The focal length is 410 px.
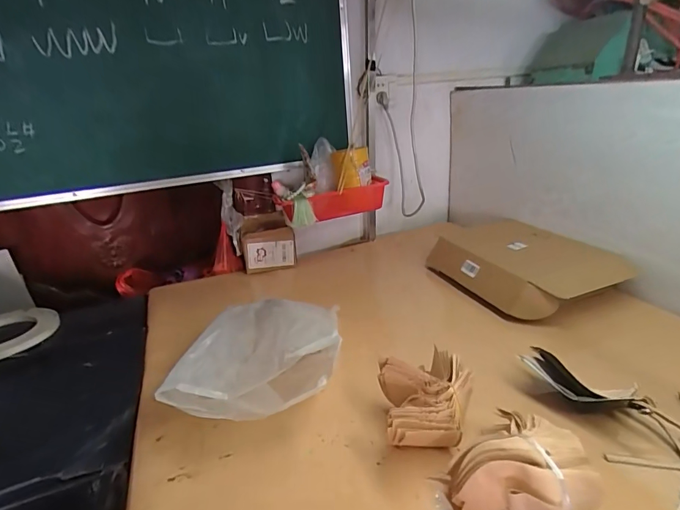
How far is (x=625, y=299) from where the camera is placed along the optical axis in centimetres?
88.0

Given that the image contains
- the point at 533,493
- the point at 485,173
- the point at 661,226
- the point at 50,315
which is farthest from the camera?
the point at 485,173

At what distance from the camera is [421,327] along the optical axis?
1.108m

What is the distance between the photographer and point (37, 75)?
914 mm

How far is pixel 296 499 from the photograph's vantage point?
0.511m

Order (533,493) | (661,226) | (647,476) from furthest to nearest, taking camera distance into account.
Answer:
(661,226), (647,476), (533,493)

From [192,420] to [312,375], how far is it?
21.2 cm

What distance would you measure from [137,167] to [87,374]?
1.718ft

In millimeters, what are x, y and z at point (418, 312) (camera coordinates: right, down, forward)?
(220, 162, 1140)

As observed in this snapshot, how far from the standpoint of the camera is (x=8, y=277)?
3.794ft

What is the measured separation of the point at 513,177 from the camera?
1.277m

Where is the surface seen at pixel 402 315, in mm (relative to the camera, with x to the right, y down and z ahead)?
(177, 174, 1161)

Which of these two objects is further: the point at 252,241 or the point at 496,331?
the point at 252,241

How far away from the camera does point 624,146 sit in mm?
920

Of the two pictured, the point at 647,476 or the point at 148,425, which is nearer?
the point at 647,476

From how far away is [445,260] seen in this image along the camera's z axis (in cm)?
108.8

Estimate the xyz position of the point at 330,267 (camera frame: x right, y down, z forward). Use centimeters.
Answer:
(-3.0, 4.0, 128.6)

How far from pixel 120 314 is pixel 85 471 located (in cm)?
51.8

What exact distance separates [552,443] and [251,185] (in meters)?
0.986

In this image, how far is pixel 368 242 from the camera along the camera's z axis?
4.384ft

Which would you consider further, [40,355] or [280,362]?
[40,355]

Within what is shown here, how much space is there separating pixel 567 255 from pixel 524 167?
336mm

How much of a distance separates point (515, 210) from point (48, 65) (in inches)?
49.90
